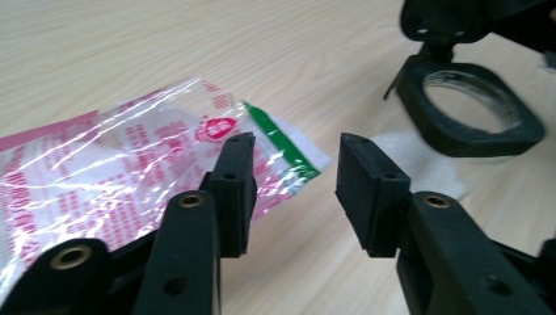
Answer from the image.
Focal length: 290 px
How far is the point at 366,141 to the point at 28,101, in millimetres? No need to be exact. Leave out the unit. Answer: 289
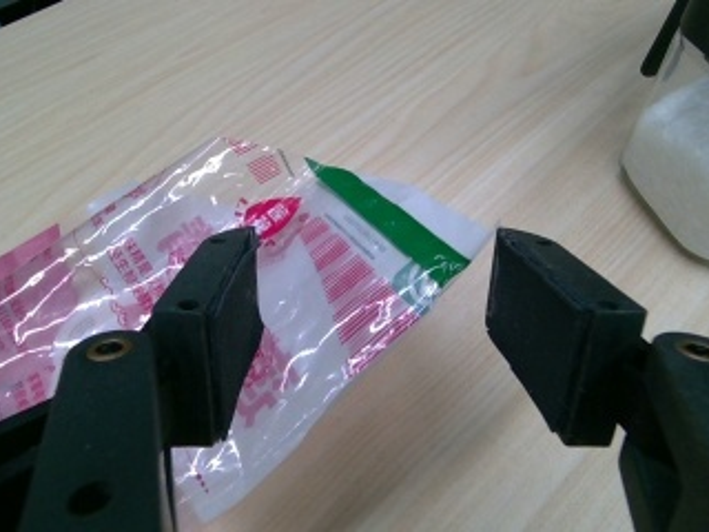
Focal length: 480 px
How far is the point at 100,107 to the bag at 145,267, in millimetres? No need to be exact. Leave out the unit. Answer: 183
